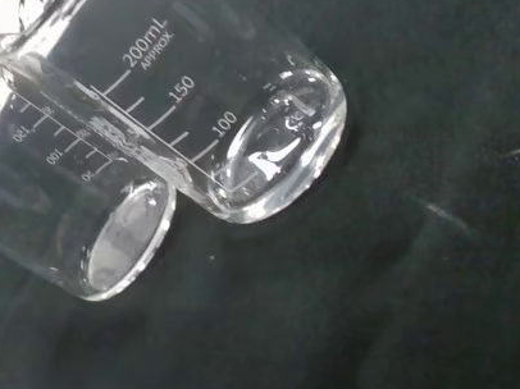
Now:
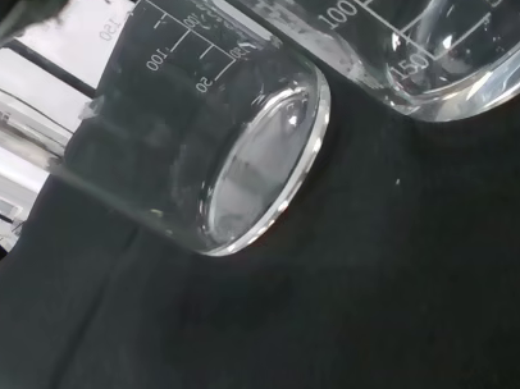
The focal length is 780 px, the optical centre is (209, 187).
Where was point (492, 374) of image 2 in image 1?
[249, 369]
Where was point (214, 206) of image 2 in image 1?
[92, 264]
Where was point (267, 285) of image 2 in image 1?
[128, 321]
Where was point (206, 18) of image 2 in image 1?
[93, 133]
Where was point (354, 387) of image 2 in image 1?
[179, 382]
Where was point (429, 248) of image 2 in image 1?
[226, 299]
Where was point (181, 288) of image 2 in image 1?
[65, 323]
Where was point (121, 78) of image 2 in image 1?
[28, 171]
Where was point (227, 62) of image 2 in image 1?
[105, 161]
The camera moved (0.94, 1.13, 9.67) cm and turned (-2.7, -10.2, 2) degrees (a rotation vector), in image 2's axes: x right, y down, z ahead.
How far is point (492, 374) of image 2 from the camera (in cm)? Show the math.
In image 1: (249, 369)
Lens distortion: small
Without the rotation = (249, 369) rotated by (2.7, 10.2, -2) degrees = (396, 331)
Parallax in x = 396 - 492 = -96 px
Pixels from centre = 396 - 209 = 187 px
Depth = (focal length · move right - pixels from centre · move ahead) / parallax = (780 · 0.94 - 187 · 9.67) / (-96) = (733.2 - 1808.29) / (-96) = -1075.09 / (-96) = 11.2 cm
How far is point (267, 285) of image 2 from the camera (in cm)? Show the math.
In image 1: (128, 321)
Lens distortion: small
Without the rotation = (128, 321) rotated by (2.7, 10.2, -2) degrees = (271, 283)
Parallax in x = 271 - 267 = 4 px, too small to triangulate
Depth ≈ 18.9 cm
